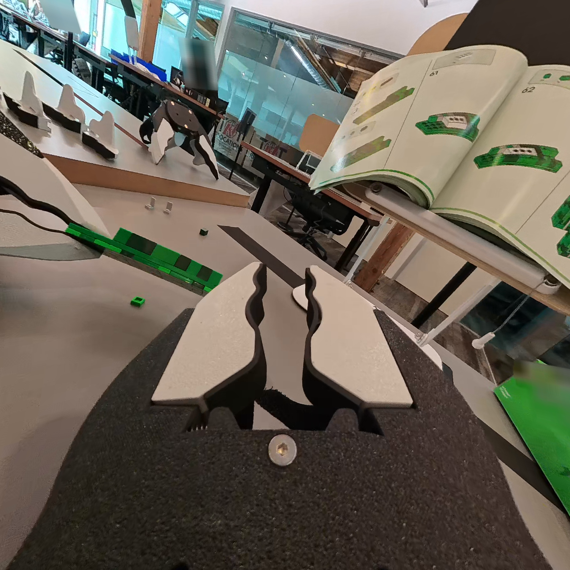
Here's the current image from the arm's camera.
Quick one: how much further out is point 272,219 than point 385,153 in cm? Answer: roughly 301.3 cm
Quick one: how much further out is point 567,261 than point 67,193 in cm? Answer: roughly 6.8 cm
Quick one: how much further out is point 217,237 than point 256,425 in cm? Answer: roughly 21.8 cm
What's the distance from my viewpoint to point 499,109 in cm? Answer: roughly 25.3 cm
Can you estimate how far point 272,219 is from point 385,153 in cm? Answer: roughly 311.9 cm
